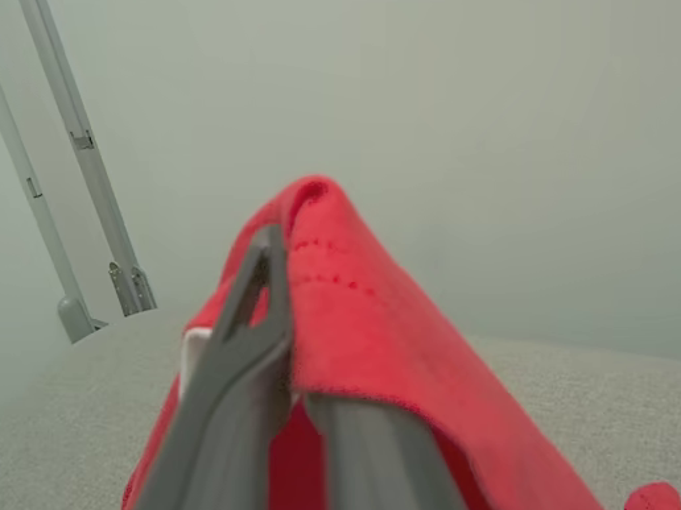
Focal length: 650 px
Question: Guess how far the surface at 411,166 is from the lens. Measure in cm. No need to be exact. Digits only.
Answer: 80

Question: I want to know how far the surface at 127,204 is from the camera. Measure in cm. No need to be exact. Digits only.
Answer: 113

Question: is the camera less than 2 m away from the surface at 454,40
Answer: yes

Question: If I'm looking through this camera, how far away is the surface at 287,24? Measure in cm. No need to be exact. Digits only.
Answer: 80

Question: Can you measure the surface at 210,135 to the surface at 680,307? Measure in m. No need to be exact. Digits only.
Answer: 0.63

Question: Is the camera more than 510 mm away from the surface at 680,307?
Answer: yes

